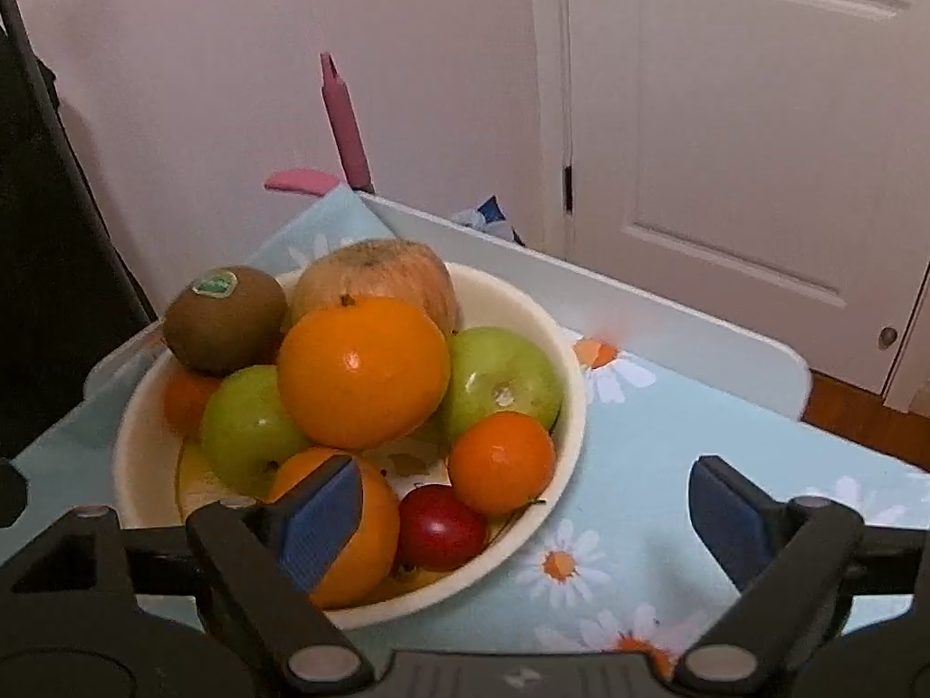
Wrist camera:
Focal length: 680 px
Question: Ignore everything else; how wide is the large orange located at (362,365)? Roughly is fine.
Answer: approx. 2 in

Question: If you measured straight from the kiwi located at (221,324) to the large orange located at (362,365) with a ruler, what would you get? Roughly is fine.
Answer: approx. 4 in

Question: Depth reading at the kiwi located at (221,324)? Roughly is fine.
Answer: approx. 11 in

